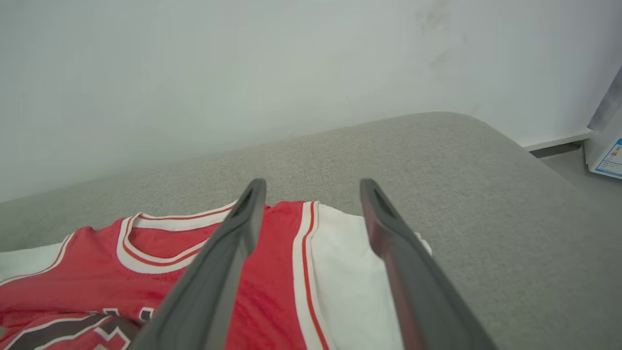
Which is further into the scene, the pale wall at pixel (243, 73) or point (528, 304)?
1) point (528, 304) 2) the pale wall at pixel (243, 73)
2
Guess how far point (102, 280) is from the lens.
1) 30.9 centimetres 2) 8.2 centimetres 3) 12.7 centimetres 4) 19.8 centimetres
4
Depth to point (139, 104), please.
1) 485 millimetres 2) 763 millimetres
1
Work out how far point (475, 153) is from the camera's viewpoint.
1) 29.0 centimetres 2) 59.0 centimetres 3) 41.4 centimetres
1
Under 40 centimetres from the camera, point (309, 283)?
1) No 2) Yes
2
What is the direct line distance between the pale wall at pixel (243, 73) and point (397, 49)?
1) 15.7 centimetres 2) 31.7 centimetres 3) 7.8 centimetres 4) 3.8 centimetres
2
